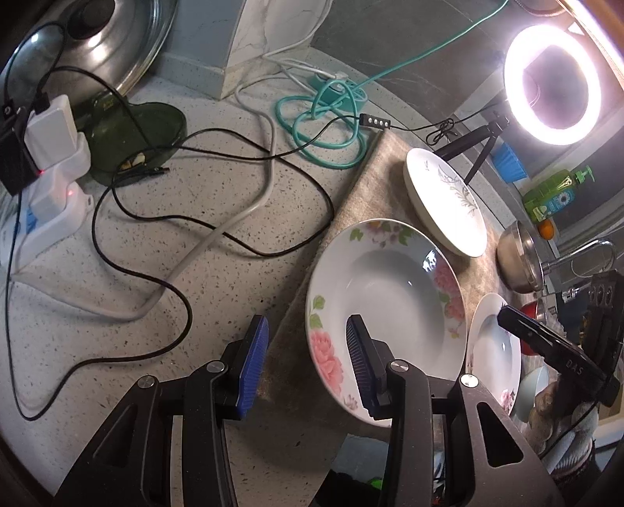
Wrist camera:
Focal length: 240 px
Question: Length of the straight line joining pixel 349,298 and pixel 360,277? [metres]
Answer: 0.023 m

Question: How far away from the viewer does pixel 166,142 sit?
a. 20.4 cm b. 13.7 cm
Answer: a. 20.4 cm

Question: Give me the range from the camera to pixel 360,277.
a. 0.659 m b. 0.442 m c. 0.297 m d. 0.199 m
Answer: d. 0.199 m

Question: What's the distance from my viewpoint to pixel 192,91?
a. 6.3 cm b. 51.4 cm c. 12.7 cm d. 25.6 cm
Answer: d. 25.6 cm

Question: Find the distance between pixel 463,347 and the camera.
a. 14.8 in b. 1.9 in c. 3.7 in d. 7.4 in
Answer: d. 7.4 in

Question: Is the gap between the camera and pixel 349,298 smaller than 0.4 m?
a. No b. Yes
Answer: b. Yes

